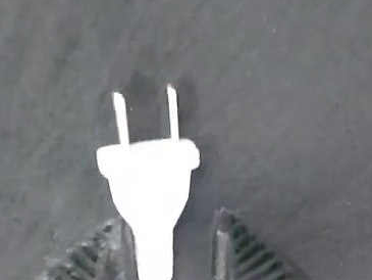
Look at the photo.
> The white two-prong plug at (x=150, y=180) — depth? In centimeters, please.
10.9cm
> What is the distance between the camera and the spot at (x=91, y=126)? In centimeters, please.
11.7cm
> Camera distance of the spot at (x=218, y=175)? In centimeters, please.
12.4cm
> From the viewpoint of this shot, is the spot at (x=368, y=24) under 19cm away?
yes
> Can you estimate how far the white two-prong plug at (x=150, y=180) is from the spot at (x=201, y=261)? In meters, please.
0.036m
